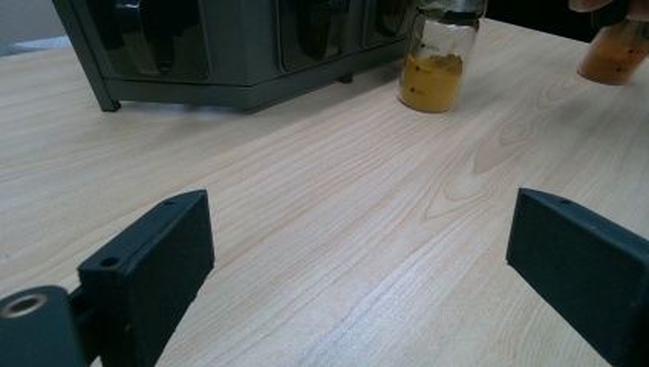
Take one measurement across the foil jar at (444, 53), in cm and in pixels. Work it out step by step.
Real size ≈ 5.6 cm
Edge pixels: (409, 44), (468, 60)
Apparent size = √((468 - 409)² + (60 - 44)²) = 61 px
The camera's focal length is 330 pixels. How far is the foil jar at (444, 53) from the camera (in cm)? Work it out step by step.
Distance = focal length × real size / apparent size = 330 × 5.6 / 61 = 30.3 cm
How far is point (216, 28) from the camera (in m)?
0.254
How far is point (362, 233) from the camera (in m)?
0.204
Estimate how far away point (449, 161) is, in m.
0.269
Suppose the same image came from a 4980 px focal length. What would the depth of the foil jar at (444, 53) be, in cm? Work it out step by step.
Distance = focal length × real size / apparent size = 4980 × 5.6 / 61 = 457.2 cm
